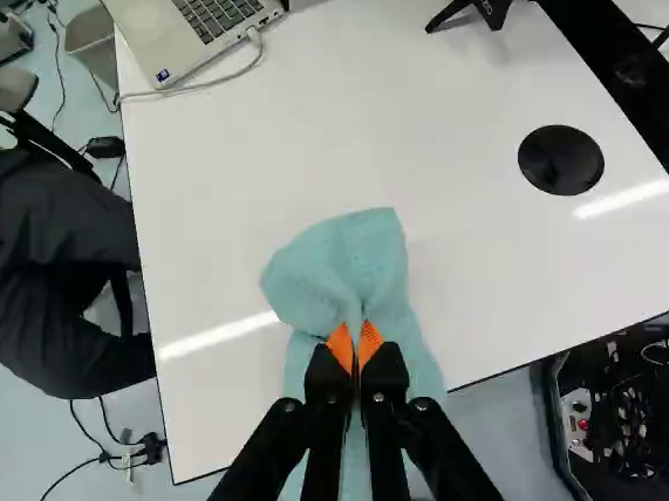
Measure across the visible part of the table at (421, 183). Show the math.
Real size ≈ 58.8 cm
Endpoints: (144, 279), (622, 114)
Size in pixels = √((622 − 144)² + (279 − 114)²) = 506 px
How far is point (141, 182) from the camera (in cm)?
36.2
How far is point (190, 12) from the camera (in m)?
0.416
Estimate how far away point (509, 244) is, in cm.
29.5
